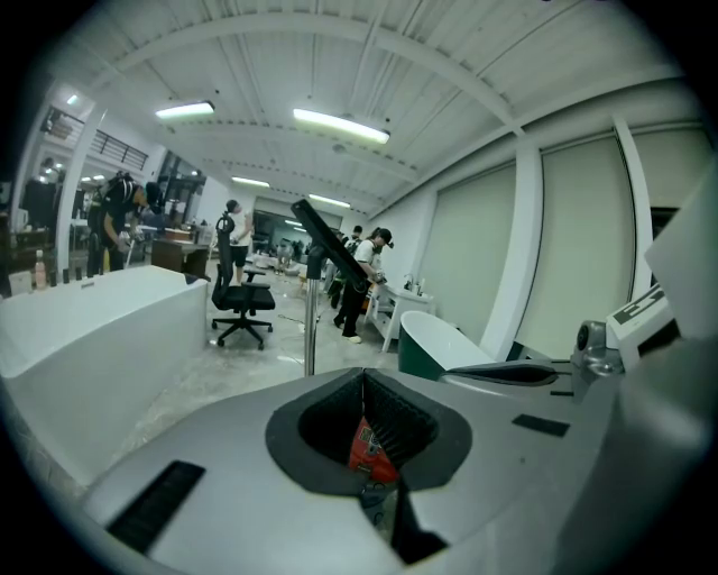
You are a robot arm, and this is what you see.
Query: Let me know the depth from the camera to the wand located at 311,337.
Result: 43.9 cm
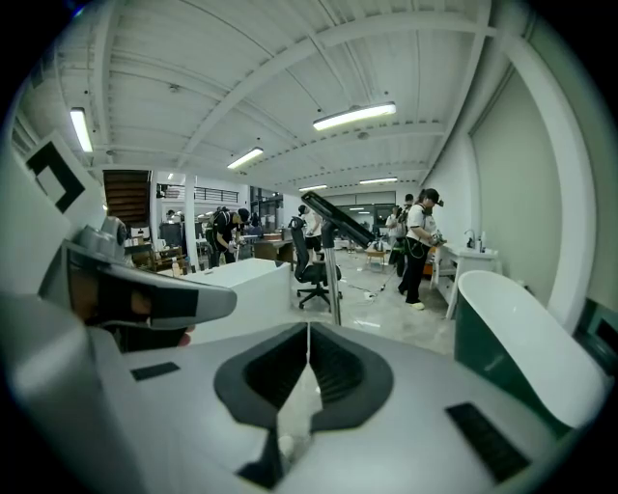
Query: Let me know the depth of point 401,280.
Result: 250.7 cm
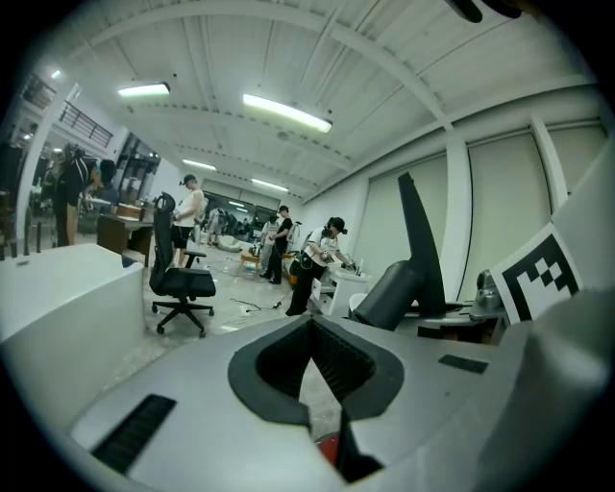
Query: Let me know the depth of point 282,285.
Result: 299.6 cm
